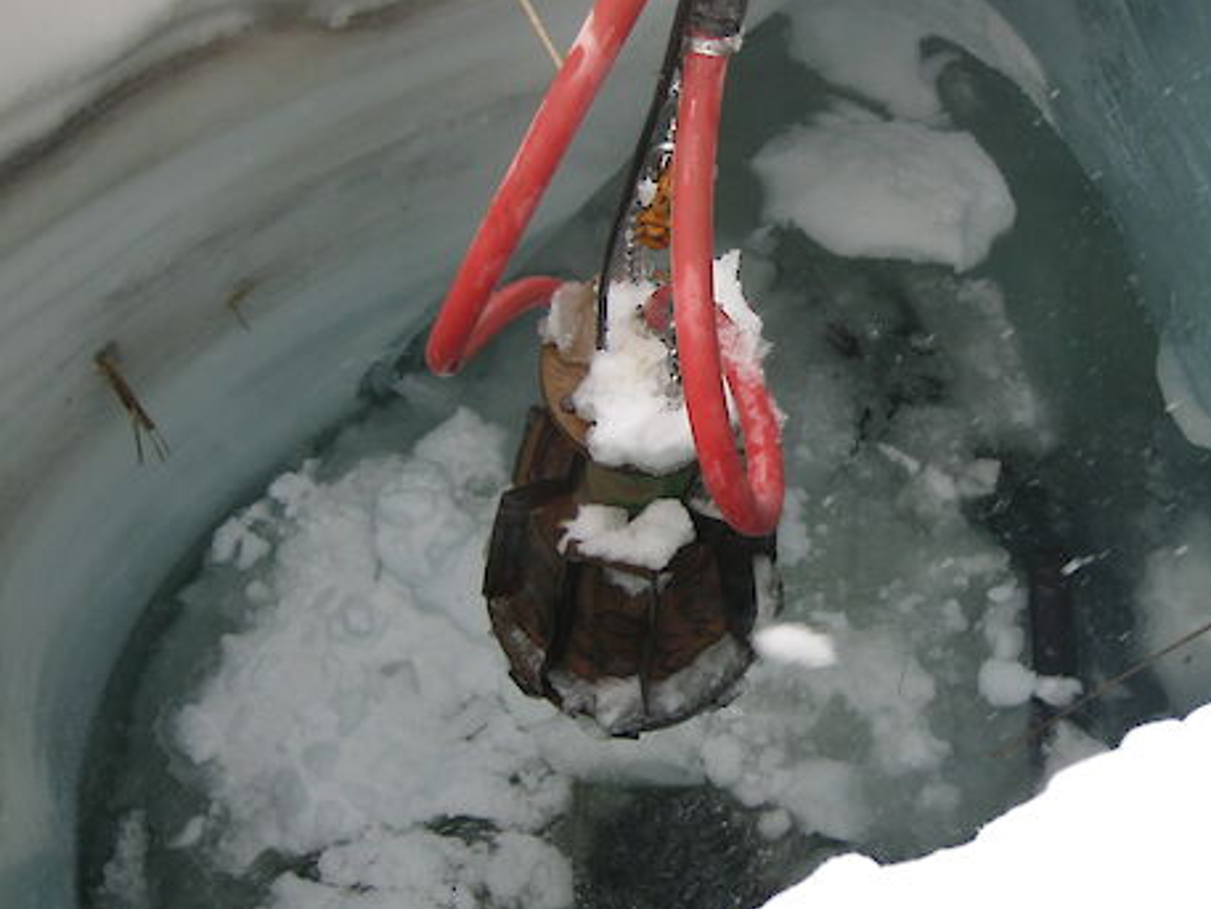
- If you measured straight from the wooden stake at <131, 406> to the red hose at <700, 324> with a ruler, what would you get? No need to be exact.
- Roughly 0.9 m in a straight line.
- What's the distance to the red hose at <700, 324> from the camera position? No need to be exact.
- The red hose at <700, 324> sits about 1.7 m away.
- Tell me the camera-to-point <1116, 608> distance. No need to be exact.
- It's about 2.8 m away.
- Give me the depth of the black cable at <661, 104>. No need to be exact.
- The black cable at <661, 104> sits about 1.7 m away.
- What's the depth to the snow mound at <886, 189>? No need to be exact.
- About 2.9 m.
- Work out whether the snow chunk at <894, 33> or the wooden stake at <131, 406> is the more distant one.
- That would be the snow chunk.
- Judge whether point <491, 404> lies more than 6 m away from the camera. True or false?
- False.
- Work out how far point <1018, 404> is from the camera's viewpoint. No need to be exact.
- 2.8 m.
